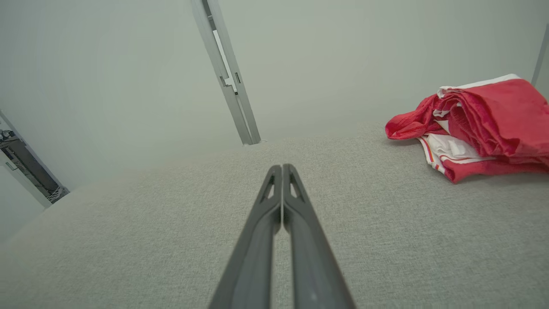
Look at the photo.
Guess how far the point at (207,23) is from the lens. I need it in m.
around 0.645 meters
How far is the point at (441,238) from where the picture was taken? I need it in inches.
around 7.9 inches
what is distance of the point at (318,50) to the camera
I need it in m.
around 0.655 meters
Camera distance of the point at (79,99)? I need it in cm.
around 79.2 centimeters
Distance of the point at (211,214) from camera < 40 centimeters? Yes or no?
yes
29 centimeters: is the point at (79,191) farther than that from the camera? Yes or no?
yes
